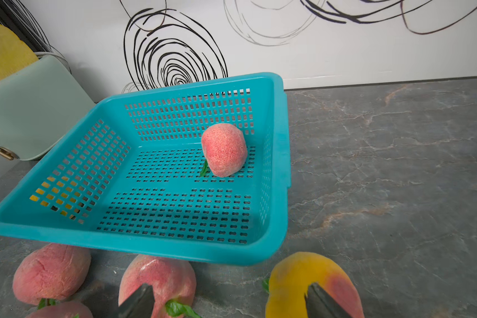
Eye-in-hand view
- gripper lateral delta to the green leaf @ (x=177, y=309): 52 mm to the left
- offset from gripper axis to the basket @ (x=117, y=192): 213 mm to the left, 108 mm down
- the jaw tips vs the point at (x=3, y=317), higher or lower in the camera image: higher
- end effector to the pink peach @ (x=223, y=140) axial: 194 mm
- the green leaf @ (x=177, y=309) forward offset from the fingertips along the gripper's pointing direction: 42 mm
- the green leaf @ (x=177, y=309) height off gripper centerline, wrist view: 110 mm down
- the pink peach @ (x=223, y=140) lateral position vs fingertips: 12 mm to the left
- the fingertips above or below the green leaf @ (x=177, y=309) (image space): above
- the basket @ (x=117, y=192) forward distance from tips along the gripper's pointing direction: 229 mm
